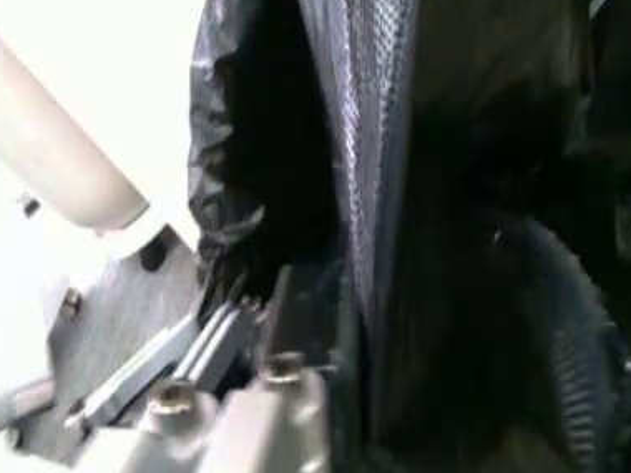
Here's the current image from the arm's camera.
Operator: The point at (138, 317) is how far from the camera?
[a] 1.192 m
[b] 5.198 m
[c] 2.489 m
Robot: a
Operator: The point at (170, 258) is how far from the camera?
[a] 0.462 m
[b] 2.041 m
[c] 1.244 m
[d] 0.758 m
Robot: c
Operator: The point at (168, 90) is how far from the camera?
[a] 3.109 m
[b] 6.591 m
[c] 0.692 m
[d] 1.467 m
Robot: c
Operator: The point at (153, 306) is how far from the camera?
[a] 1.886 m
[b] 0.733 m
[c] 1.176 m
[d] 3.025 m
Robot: c
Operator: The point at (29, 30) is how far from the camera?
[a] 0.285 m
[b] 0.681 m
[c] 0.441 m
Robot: b
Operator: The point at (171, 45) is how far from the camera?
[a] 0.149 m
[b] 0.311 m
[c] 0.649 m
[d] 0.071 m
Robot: c
